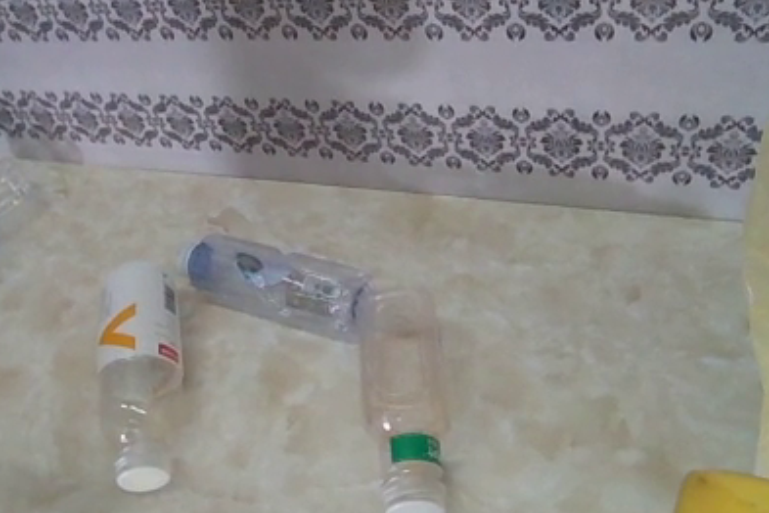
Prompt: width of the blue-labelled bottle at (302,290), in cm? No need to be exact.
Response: 6 centimeters

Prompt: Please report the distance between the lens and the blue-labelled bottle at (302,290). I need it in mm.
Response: 607 millimeters

